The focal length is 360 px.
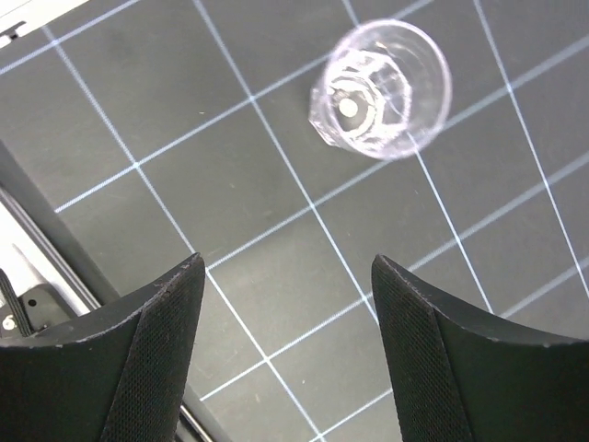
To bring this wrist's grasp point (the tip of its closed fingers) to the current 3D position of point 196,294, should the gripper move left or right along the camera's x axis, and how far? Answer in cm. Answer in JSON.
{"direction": "left", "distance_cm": 3.5}

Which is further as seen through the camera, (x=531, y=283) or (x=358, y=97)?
(x=531, y=283)

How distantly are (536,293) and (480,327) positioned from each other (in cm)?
37.3

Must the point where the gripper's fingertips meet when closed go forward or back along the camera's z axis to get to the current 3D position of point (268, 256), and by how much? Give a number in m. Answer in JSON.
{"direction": "forward", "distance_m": 0.171}

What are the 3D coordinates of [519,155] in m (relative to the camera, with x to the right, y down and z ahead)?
(0.219, -0.066, 0.349)

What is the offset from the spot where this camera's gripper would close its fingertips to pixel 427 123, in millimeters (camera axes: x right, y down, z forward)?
(93, -86, 95)

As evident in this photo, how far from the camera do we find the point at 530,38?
332mm

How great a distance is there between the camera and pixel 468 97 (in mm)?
330

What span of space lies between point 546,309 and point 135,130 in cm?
44.2

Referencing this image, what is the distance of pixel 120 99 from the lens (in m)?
0.28

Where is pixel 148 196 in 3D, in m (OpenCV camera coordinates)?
(-0.120, -0.022, 0.295)

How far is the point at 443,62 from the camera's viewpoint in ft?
0.76

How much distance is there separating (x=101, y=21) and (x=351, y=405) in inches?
15.82

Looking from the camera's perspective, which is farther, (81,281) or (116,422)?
(81,281)

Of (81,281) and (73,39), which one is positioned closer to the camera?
(73,39)

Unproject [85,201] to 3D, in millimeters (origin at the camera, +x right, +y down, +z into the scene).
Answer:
(-168, -17, 287)

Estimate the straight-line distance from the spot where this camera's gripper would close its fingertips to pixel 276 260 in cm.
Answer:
17.4

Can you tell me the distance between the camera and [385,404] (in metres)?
0.37

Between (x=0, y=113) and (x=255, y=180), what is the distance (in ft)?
0.64

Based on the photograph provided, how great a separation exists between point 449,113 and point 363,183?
10.4 centimetres

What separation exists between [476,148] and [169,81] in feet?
0.92

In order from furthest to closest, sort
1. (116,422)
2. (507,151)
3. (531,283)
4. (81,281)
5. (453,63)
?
(531,283) > (507,151) > (453,63) > (81,281) > (116,422)

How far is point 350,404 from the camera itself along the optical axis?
36.1cm

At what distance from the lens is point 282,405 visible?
0.35 metres

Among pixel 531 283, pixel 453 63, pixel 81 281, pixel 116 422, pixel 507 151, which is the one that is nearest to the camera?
pixel 116 422

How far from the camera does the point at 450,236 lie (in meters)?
0.35

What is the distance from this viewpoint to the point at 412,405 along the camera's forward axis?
0.339ft
